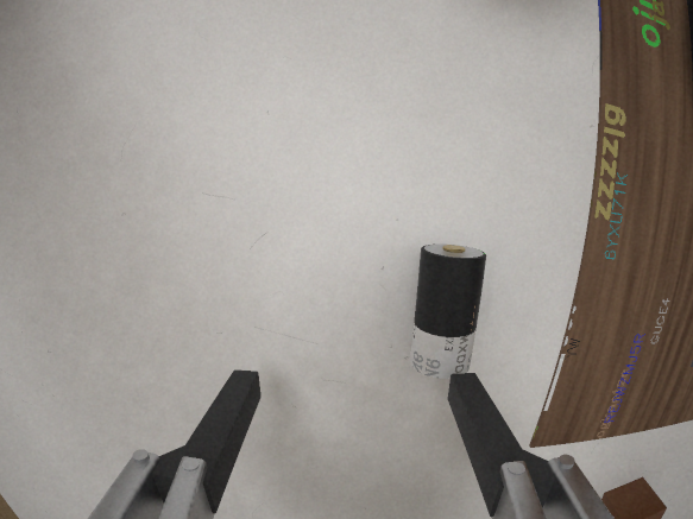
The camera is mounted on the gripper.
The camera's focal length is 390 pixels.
Query: How distant is the cube near x=635, y=510 from the battery near x=446, y=309 (cm)?
Result: roughly 22.5 cm
Query: If I'm looking through this camera, how far away is the spot at x=302, y=416 (cm)?
Result: roughly 18.2 cm
Query: Roughly how far is the spot at x=603, y=365 from the spot at x=332, y=443 in the actual scene (cm)?
Result: roughly 15.1 cm
Query: Which one is more in the foreground, the battery near x=446, y=309 or the cube near x=635, y=510?
Result: the battery
Query: Work out how far the spot at x=603, y=365 is from the camera's viewpoint. Report lengths in cm.
Result: roughly 17.1 cm
Query: Which one's further back, the spot at x=341, y=254 or the spot at x=332, y=443?
Result: the spot at x=332, y=443
Query: Straight-line distance, the spot at x=341, y=254 to the spot at x=543, y=264 (cm)?
Result: roughly 9.2 cm
